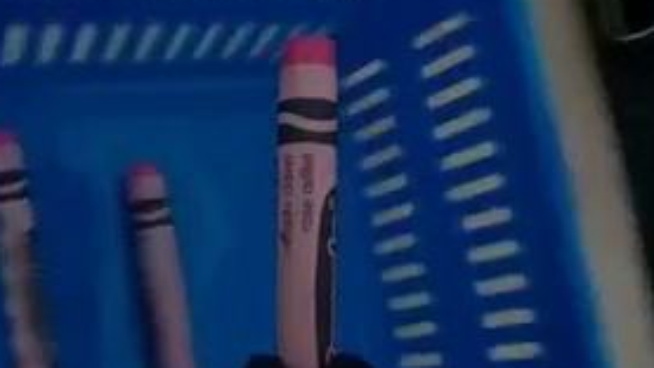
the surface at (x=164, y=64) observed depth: 7 inches.
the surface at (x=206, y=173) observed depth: 7 inches.
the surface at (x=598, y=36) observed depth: 10 inches.
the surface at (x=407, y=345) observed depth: 7 inches.
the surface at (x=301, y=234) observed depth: 4 inches.
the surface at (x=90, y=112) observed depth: 7 inches.
